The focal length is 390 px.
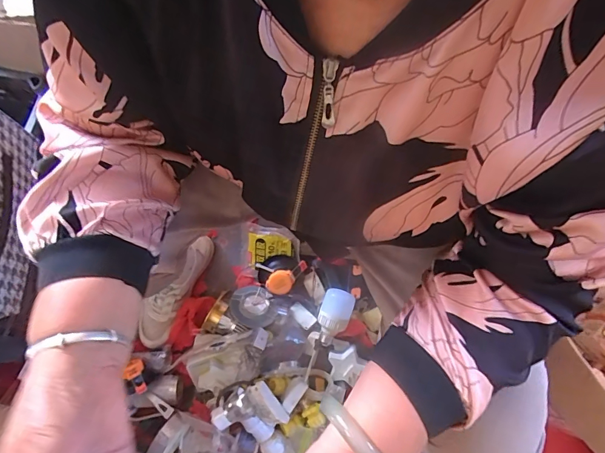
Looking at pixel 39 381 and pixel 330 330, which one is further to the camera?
pixel 330 330

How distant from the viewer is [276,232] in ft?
2.607

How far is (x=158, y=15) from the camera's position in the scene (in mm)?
223

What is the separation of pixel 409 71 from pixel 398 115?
0.092ft

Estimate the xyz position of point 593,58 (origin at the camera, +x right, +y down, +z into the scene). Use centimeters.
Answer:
(12.3, -7.1, 16.7)

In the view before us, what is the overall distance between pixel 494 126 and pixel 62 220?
0.956 ft

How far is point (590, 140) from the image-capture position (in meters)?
0.172

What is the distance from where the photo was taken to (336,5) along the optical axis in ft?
0.639

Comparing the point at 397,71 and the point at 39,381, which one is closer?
the point at 397,71

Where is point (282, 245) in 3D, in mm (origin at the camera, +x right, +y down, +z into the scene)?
(-40, 39, 797)

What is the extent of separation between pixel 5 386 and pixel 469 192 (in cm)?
98.6

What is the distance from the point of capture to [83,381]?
0.815 ft

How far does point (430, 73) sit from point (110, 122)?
9.10 inches

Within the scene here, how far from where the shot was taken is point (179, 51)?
241mm

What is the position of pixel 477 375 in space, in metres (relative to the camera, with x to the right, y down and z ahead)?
(0.125, 0.106, 0.280)

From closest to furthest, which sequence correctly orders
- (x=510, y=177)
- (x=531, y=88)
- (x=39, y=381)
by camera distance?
(x=531, y=88) < (x=510, y=177) < (x=39, y=381)

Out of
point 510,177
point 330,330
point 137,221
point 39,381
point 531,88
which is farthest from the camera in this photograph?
point 330,330

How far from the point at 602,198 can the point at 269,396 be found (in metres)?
0.610

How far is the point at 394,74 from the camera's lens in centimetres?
21.1

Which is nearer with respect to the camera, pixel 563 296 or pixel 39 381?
pixel 39 381

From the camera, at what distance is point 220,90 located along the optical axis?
25.0 centimetres

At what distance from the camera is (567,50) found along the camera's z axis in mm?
172

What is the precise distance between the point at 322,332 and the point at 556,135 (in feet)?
2.072
